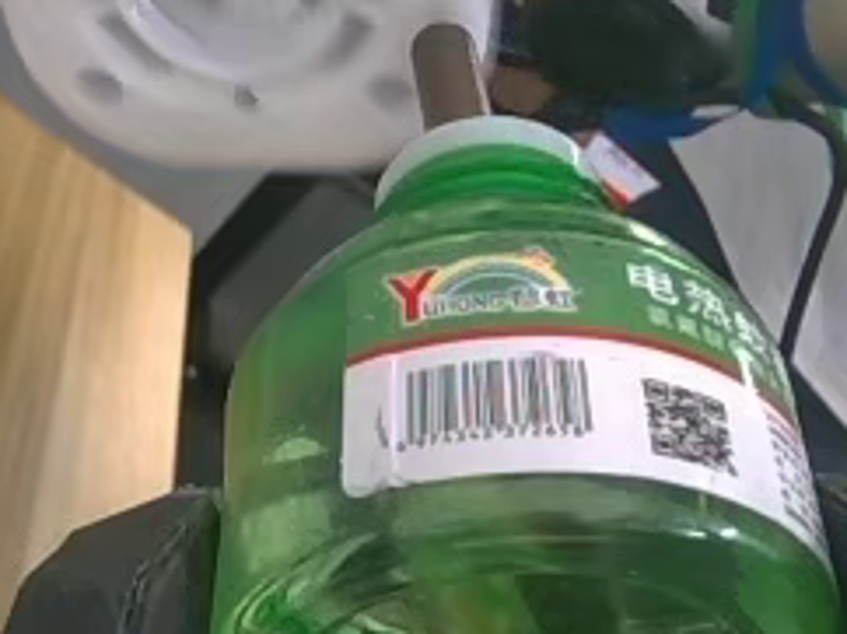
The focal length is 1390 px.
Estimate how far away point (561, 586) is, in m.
0.09
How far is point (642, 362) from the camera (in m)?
0.09
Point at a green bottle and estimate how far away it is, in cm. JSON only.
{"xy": [523, 572], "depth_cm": 8.4}
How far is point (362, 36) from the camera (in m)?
0.15
